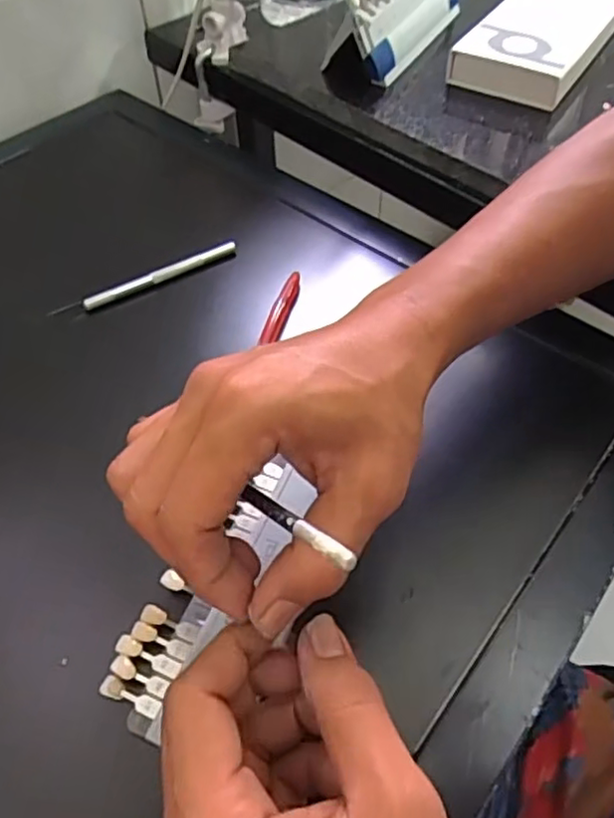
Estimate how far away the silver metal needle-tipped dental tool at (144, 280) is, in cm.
46.7
